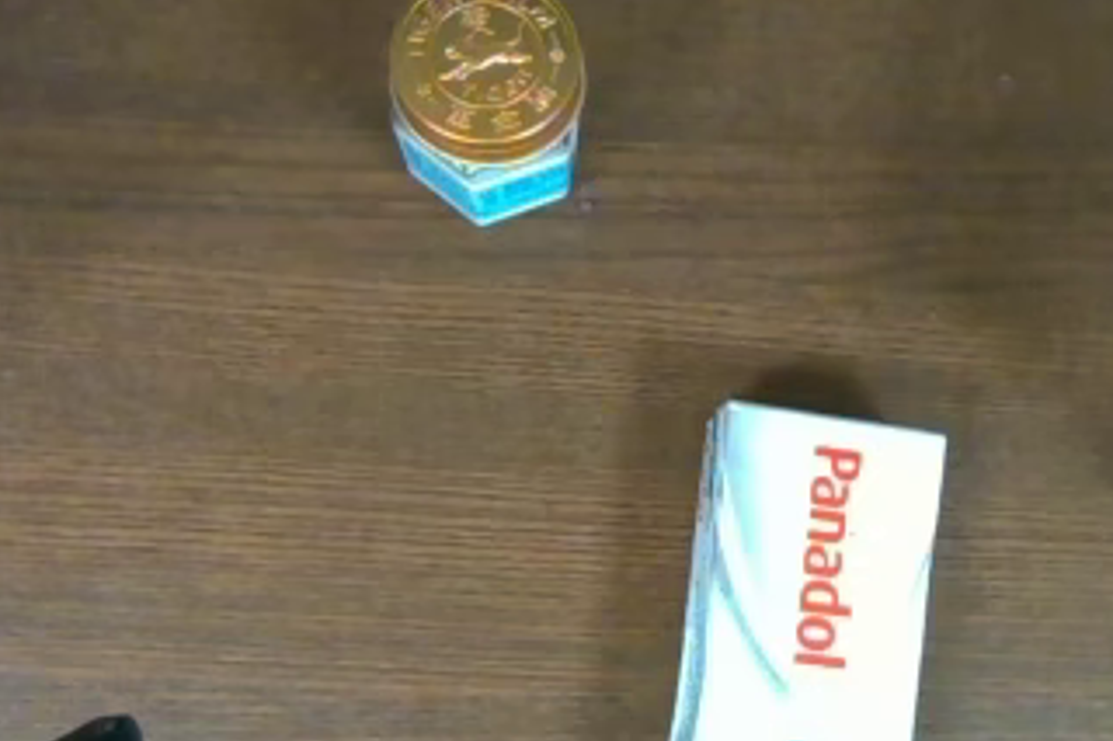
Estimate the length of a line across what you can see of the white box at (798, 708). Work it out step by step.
Actual size ≈ 4.9 cm
Edges: (680, 697), (908, 719)
Apparent size = √((908 - 680)² + (719 - 697)²) = 229 px
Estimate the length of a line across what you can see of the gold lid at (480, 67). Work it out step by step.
Actual size ≈ 3.9 cm
Edges: (391, 67), (582, 67)
Apparent size = 582 - 391 = 191 px
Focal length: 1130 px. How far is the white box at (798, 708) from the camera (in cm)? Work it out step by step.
Depth = focal length · actual size / apparent size = 1130 · 4.9 / 229 = 24.2 cm
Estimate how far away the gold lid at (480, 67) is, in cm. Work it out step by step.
Depth = focal length · actual size / apparent size = 1130 · 3.9 / 191 = 23.1 cm
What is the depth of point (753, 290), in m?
0.283
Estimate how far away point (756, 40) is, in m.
0.296
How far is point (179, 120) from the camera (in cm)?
27.2
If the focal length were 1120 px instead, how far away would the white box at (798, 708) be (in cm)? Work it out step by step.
Depth = focal length · actual size / apparent size = 1120 · 4.9 / 229 = 24.0 cm
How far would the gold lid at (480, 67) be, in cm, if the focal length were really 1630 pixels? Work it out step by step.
Depth = focal length · actual size / apparent size = 1630 · 3.9 / 191 = 33.3 cm
